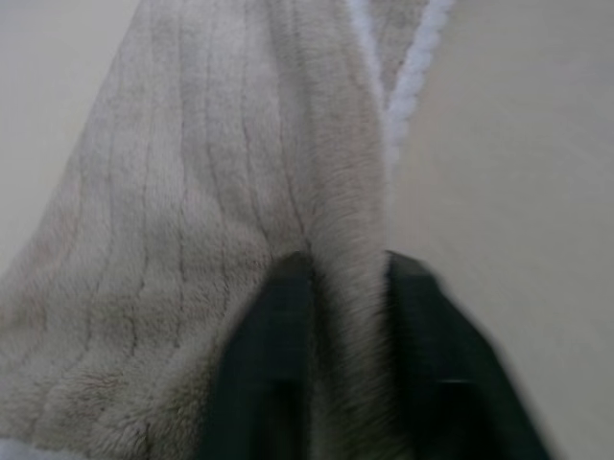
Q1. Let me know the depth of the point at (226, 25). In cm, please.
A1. 12.6 cm.

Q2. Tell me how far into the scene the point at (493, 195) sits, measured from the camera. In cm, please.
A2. 10.3 cm.

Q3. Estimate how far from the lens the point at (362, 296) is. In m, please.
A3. 0.080 m.

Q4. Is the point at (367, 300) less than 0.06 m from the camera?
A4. No.

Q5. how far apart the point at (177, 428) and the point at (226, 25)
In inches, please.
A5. 4.8 in.

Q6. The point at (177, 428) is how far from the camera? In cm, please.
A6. 6.8 cm.

